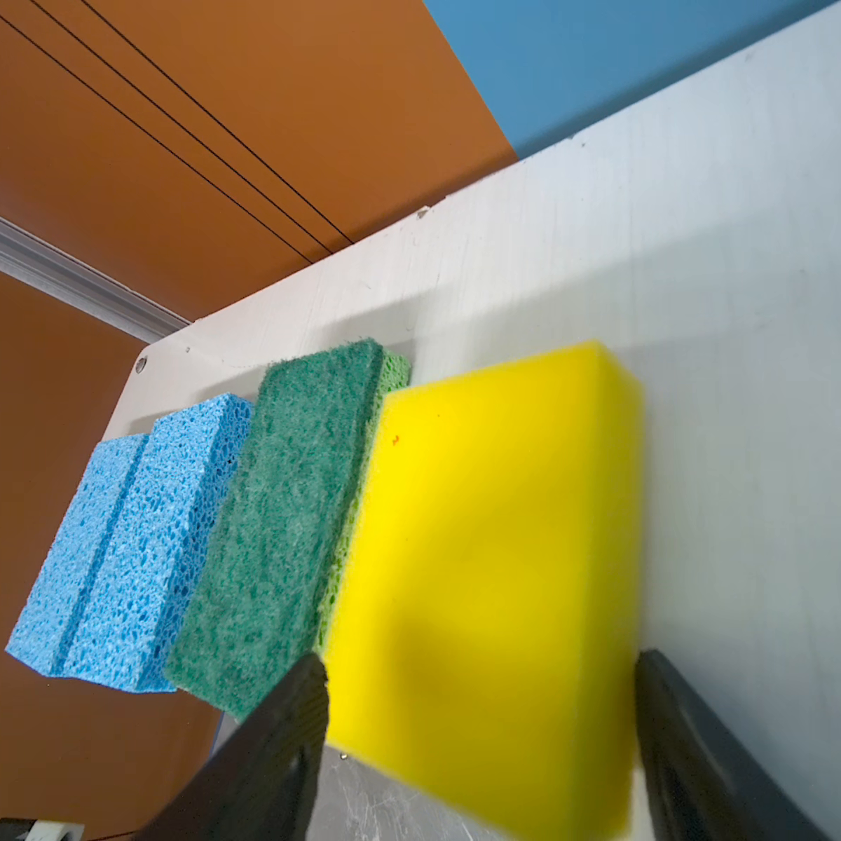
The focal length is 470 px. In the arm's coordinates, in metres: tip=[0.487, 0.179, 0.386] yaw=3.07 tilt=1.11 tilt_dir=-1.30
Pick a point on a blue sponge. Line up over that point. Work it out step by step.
Blue sponge: pixel (151, 568)
Going straight down, the gripper lands at: (473, 677)
Offset right in the image: about -0.177 m
Offset up in the image: about 0.045 m
Image right, in the arm's axes = (cos(yaw), sin(yaw)) = (cos(3.07), sin(3.07)) = (-0.997, 0.072)
Image up, in the arm's axes = (-sin(yaw), cos(yaw)) = (-0.072, -0.997)
Move = offset right * image right + offset up * image up = -0.177 * (-0.997, 0.072) + 0.045 * (-0.072, -0.997) = (0.173, -0.058) m
Goal = tip + move = (0.487, 0.179) + (0.173, -0.058) = (0.660, 0.121) m
Distance to move = sqrt(0.173^2 + (-0.058)^2) = 0.182 m
Already lined up (within 0.02 m)? 0.182 >= 0.02, so no
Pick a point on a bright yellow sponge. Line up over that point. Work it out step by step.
Bright yellow sponge: pixel (478, 658)
Going straight down, the gripper lands at: (473, 677)
Offset right in the image: about 0.003 m
Offset up in the image: about 0.003 m
Image right, in the arm's axes = (cos(yaw), sin(yaw)) = (cos(3.07), sin(3.07)) = (-0.997, 0.072)
Image up, in the arm's axes = (-sin(yaw), cos(yaw)) = (-0.072, -0.997)
Move = offset right * image right + offset up * image up = 0.003 * (-0.997, 0.072) + 0.003 * (-0.072, -0.997) = (-0.003, -0.003) m
Goal = tip + move = (0.487, 0.179) + (-0.003, -0.003) = (0.484, 0.176) m
Distance to move = sqrt((-0.003)^2 + (-0.003)^2) = 0.004 m
Already lined up (within 0.02 m)? 0.004 < 0.02, so yes
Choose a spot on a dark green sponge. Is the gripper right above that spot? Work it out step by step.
Dark green sponge: pixel (249, 628)
Going straight down, the gripper lands at: (473, 677)
Offset right in the image: about -0.088 m
Offset up in the image: about 0.015 m
Image right, in the arm's axes = (cos(yaw), sin(yaw)) = (cos(3.07), sin(3.07)) = (-0.997, 0.072)
Image up, in the arm's axes = (-sin(yaw), cos(yaw)) = (-0.072, -0.997)
Move = offset right * image right + offset up * image up = -0.088 * (-0.997, 0.072) + 0.015 * (-0.072, -0.997) = (0.087, -0.021) m
Goal = tip + move = (0.487, 0.179) + (0.087, -0.021) = (0.574, 0.158) m
Distance to move = sqrt(0.087^2 + (-0.021)^2) = 0.089 m
Lined up (within 0.02 m)? 0.089 >= 0.02, so no
